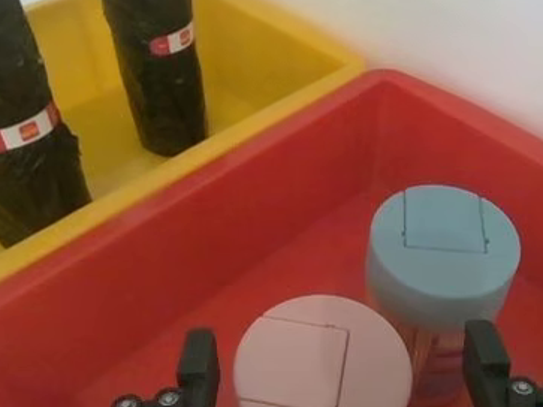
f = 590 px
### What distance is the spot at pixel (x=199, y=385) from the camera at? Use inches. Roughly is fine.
6 in

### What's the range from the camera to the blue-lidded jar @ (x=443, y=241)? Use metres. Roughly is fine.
0.19 m

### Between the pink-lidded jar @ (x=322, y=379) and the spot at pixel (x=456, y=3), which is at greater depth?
the spot at pixel (x=456, y=3)

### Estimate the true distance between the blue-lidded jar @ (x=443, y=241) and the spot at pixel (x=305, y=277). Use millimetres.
103 mm

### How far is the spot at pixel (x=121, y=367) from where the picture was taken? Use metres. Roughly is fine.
0.25 m

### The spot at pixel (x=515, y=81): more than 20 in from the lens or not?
no

